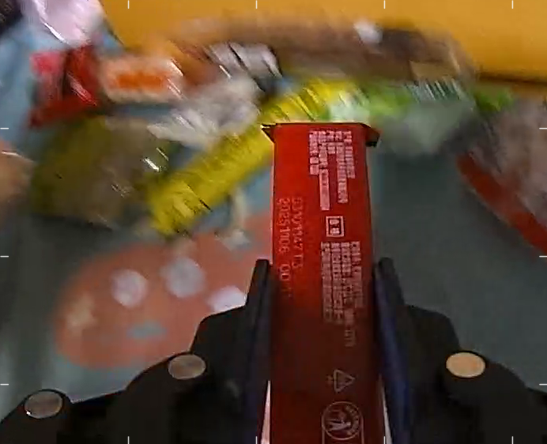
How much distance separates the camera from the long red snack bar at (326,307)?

about 11.3 centimetres

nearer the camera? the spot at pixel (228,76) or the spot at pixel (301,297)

the spot at pixel (301,297)

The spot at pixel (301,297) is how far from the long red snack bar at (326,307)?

about 0.6 centimetres

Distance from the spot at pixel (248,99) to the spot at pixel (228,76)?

about 2.3 centimetres

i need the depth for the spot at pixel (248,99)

about 25.7 centimetres

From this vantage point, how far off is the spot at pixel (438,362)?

about 7.9 centimetres

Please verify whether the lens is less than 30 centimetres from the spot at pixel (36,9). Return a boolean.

false

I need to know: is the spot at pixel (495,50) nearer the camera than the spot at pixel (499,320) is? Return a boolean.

false

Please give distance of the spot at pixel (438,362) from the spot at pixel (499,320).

about 11.6 centimetres

